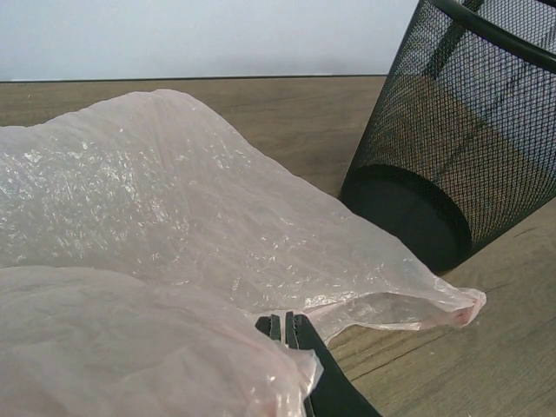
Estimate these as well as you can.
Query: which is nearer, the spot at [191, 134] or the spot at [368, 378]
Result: The spot at [191, 134] and the spot at [368, 378] differ in depth, and the closer of them is the spot at [368, 378].
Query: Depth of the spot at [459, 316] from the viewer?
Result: From the viewpoint of this photo, the spot at [459, 316] is 30.9 cm away.
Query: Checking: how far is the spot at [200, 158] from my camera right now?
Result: The spot at [200, 158] is at a depth of 36.8 cm.
